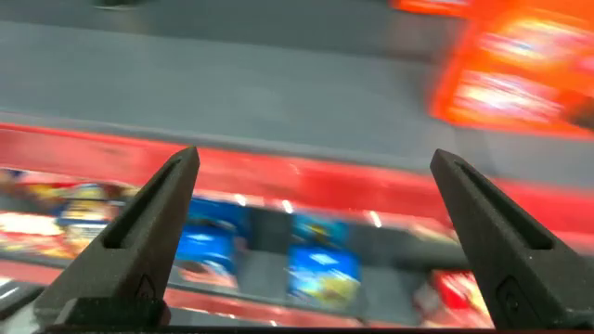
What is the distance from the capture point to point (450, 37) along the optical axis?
1.022ft

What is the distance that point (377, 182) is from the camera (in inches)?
8.18

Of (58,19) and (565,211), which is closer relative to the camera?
(565,211)

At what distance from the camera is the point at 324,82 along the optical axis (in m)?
0.266

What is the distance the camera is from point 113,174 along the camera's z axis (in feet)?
0.784

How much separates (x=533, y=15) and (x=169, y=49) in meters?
0.292

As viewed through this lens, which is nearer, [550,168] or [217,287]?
[550,168]

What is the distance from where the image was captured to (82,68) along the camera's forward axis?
0.282 metres

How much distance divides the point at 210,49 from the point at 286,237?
390 mm

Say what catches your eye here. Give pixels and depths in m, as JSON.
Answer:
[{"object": "orange box", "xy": [520, 75], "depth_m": 0.194}]

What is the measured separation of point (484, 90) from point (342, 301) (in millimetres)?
411

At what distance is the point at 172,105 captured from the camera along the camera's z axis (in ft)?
0.812

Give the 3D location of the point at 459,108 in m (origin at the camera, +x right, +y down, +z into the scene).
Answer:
(0.119, -0.043, 0.219)

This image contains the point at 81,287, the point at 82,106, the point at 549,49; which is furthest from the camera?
the point at 82,106

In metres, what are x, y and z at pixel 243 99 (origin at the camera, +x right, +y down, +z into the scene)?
(-0.042, -0.056, 0.251)

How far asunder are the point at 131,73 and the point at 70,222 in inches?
12.67

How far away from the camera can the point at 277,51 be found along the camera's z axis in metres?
0.298

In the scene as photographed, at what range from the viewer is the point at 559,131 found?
221 millimetres
